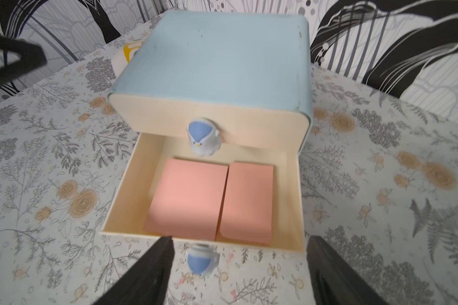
To reach the drawer at [122, 193], the chest at [221, 59] would have to move horizontally in the image, toward the left.
The drawer at [122, 193] is the target; the vertical direction the chest at [221, 59] needs to travel in the image is down.
